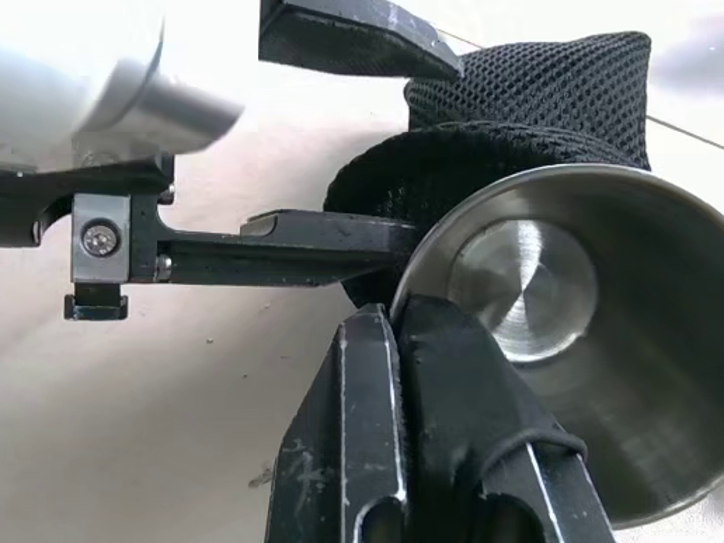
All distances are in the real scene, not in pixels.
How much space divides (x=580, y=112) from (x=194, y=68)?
0.135 metres

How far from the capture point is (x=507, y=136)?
123 millimetres

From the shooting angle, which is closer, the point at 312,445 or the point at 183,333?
the point at 312,445

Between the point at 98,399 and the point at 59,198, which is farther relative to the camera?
the point at 98,399

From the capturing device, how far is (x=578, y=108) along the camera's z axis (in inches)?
6.69

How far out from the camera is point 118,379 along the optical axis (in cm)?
17.1

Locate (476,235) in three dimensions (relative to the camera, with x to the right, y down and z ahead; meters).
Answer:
(0.026, -0.008, 0.130)

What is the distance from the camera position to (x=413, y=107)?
18.8 centimetres

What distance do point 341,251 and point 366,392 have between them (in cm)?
6.4

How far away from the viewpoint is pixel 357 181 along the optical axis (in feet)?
0.502

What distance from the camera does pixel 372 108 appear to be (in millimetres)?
261

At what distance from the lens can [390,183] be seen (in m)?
0.148

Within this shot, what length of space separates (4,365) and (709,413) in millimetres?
199

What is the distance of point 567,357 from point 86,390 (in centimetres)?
14.3

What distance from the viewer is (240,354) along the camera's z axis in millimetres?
172

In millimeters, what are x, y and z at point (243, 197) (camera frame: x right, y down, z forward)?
(-47, -29, 219)

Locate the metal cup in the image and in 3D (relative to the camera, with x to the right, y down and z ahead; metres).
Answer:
[599,331], at (0.060, 0.015, 0.141)

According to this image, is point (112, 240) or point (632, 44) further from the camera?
point (632, 44)
